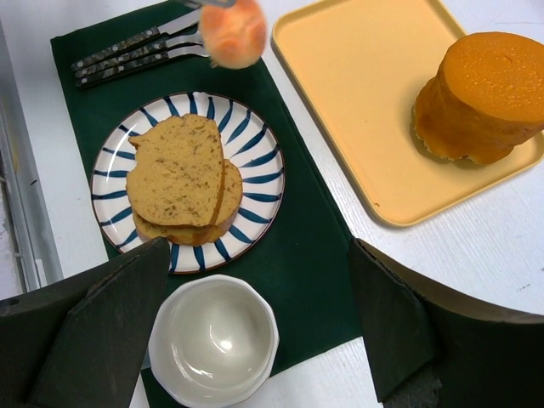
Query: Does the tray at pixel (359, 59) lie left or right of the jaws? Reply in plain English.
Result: Right, no doubt.
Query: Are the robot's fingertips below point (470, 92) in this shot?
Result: Yes.
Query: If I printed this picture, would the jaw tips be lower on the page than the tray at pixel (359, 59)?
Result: Yes.
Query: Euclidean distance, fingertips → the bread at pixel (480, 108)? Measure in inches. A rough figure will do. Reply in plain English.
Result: Something like 10 inches.
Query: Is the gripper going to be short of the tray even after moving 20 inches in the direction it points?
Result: no
